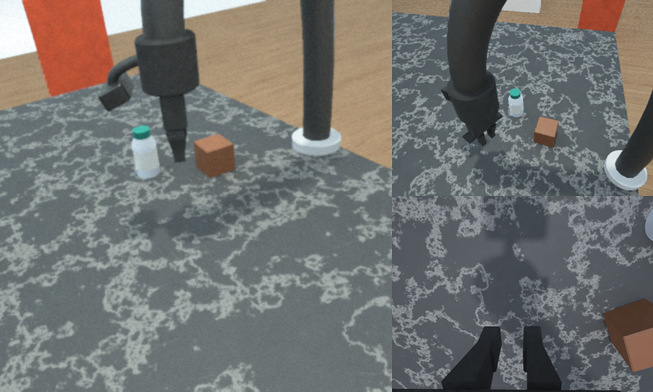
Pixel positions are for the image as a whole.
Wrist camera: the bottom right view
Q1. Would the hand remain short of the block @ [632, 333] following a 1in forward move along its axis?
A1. yes

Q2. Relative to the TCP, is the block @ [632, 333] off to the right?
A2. yes

